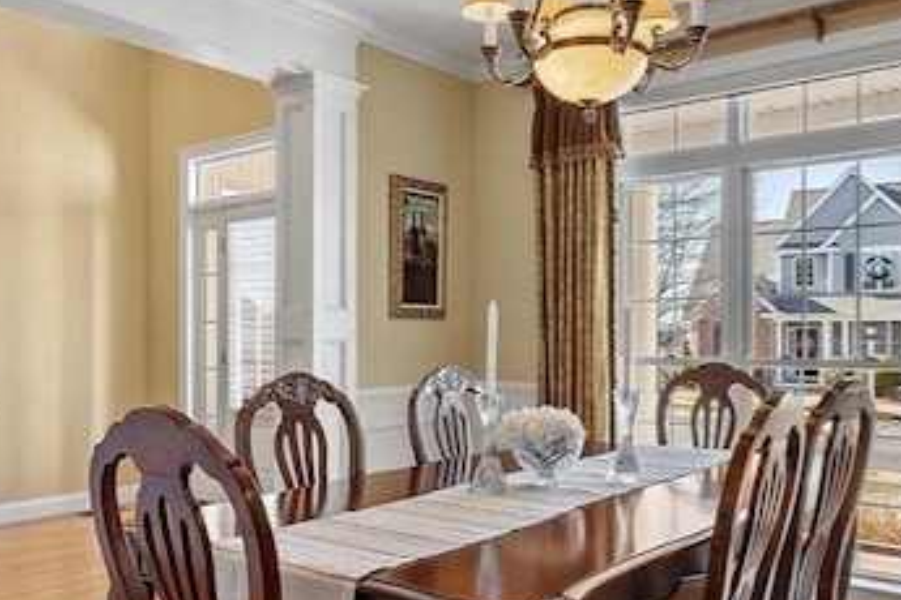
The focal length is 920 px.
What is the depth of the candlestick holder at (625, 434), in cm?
270.3
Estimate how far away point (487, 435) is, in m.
2.46
